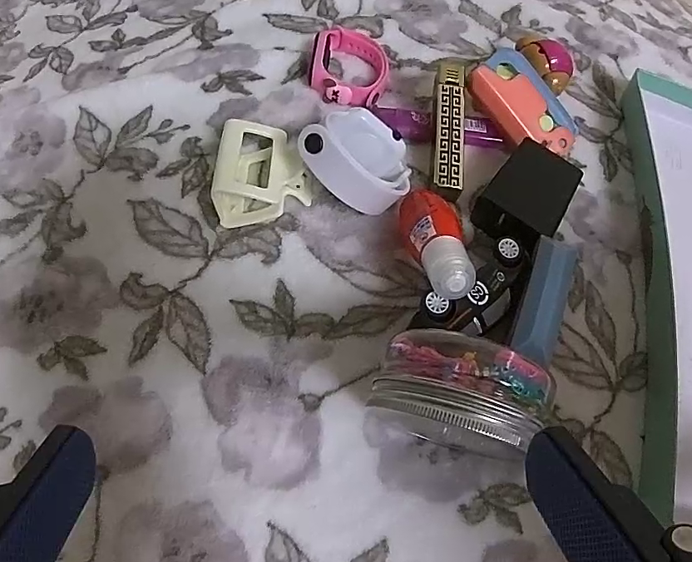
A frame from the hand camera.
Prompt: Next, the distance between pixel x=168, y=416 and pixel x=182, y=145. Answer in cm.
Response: Straight line: 16.0 centimetres.

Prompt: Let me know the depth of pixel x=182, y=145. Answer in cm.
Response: I'd estimate 28.7 centimetres.

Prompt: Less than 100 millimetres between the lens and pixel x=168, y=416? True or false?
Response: False

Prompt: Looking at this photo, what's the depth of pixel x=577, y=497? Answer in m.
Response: Close to 0.086 metres.

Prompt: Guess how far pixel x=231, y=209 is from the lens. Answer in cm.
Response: Roughly 26.2 centimetres from the viewpoint.

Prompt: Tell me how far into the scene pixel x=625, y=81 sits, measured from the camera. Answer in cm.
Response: It's 32.9 centimetres away.

